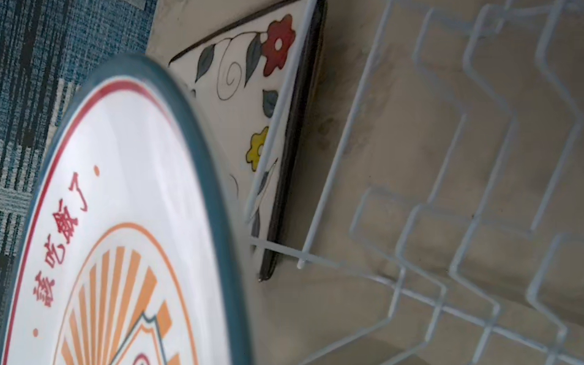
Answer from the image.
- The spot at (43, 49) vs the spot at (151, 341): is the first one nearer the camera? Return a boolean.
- False
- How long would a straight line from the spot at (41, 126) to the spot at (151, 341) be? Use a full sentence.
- In the real scene, the spot at (41, 126) and the spot at (151, 341) are separated by 0.622 m, point to point.
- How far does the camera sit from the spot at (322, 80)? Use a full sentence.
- The spot at (322, 80) appears at a camera distance of 0.379 m.
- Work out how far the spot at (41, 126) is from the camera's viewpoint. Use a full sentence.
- The camera's distance to the spot at (41, 126) comes out to 0.592 m.
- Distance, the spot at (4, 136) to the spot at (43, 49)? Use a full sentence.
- The distance from the spot at (4, 136) to the spot at (43, 49) is 0.137 m.
